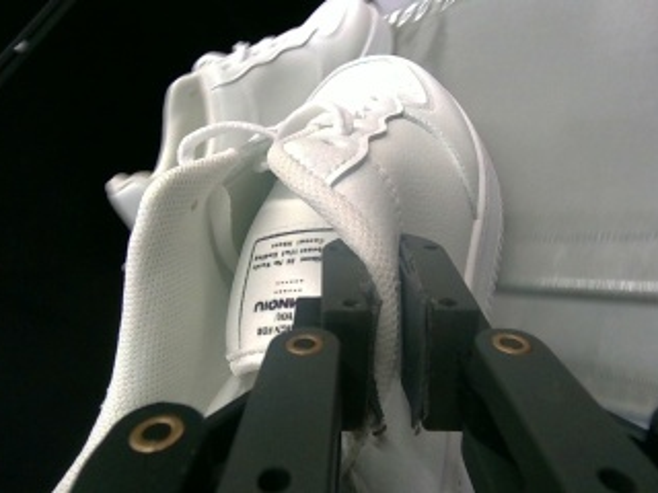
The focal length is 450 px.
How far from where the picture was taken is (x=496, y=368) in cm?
6.5

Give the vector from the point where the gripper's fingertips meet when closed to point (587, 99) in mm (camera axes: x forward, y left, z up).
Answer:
(138, -136, 90)

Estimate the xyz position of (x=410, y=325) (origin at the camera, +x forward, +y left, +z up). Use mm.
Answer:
(89, -16, -16)

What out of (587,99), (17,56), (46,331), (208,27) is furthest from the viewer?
(208,27)

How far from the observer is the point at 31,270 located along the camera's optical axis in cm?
114.0

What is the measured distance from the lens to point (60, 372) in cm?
119.5

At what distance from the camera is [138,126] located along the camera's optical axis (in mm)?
1275

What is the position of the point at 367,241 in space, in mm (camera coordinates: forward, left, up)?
(101, -9, 1)

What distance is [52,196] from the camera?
3.762 ft

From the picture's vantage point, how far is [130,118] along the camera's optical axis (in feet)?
4.12

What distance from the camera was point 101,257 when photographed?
1.25m

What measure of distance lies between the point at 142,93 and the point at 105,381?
823 mm

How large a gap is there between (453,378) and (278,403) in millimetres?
34

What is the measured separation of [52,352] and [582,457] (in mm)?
1384

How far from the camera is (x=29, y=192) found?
1108 millimetres

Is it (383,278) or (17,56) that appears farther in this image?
(17,56)

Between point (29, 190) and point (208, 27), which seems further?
point (208, 27)

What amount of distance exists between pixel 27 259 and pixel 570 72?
1.25 m

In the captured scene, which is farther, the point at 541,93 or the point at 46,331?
the point at 46,331

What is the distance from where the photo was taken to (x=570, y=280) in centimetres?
20.1

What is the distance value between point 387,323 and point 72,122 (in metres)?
1.29

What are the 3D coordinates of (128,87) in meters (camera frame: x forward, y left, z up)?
(1.235, 0.549, 0.438)

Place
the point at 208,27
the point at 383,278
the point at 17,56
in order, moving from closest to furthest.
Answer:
the point at 383,278 → the point at 17,56 → the point at 208,27

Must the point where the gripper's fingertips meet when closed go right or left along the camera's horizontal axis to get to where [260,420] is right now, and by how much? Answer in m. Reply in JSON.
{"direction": "left", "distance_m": 0.021}

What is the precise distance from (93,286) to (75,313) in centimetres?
8.3

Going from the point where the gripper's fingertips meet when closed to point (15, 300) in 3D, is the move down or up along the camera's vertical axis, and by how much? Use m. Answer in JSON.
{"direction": "down", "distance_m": 0.129}

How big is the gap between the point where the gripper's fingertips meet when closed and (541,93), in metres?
0.22
